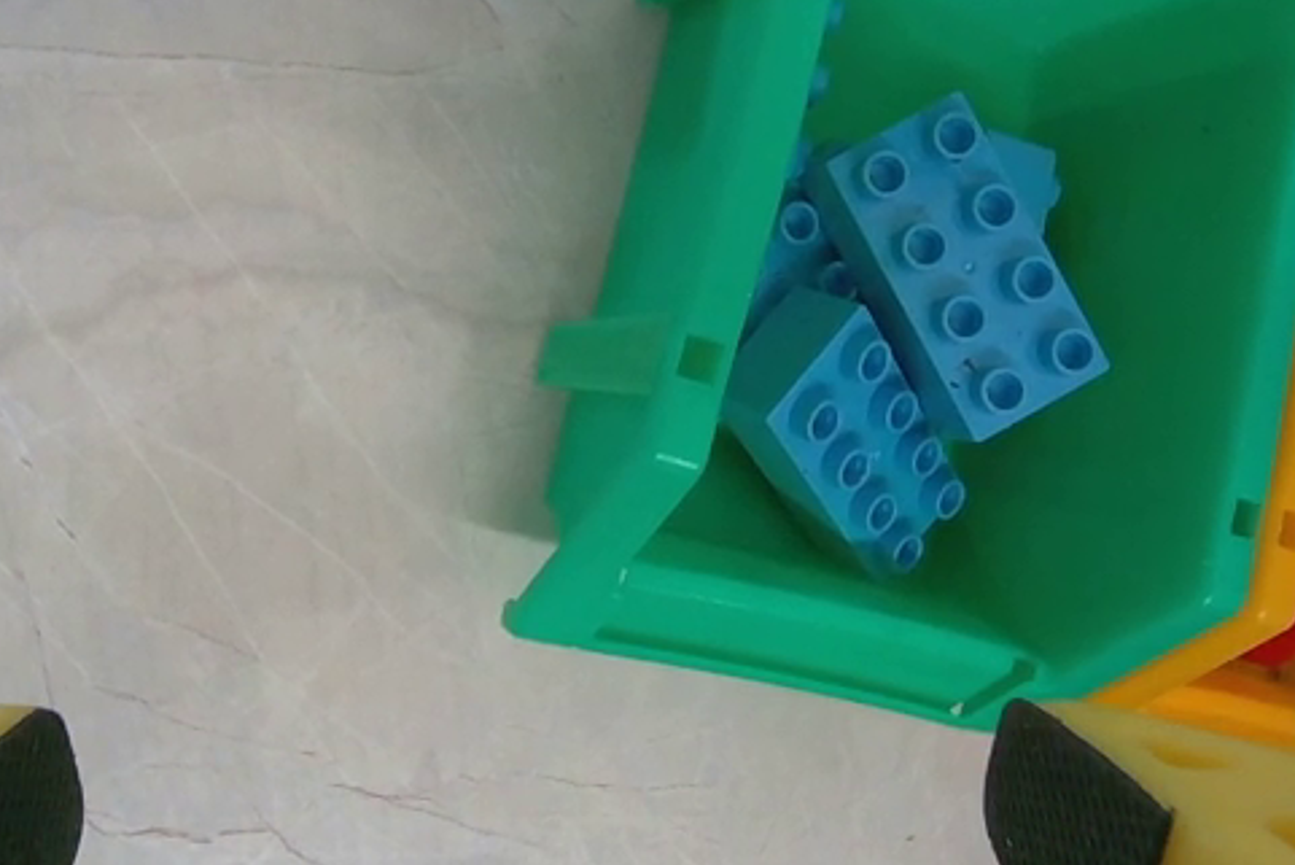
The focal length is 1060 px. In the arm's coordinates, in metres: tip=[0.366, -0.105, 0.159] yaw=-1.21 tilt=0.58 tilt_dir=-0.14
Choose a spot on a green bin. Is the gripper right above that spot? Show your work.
Green bin: at (1185, 63)
Going straight down, the gripper lands at: (331, 559)
Error right in the image ≈ 0.175 m
Error up in the image ≈ 0.105 m
Image right, in the arm's axes = (cos(yaw), sin(yaw)) = (cos(-1.21), sin(-1.21)) = (0.353, -0.936)
Image up, in the arm's axes = (-sin(yaw), cos(yaw)) = (0.936, 0.353)
Move = error right × image right + error up × image up = 0.175 × (0.353, -0.936) + 0.105 × (0.936, 0.353) = (0.160, -0.127) m
New position = tip + move = (0.366, -0.105) + (0.160, -0.127) = (0.526, -0.232) m
Length of the move = √(0.160² + (-0.127)²) = 0.204 m
Lined up (within 0.02 m)? 0.204 ≥ 0.02, so no
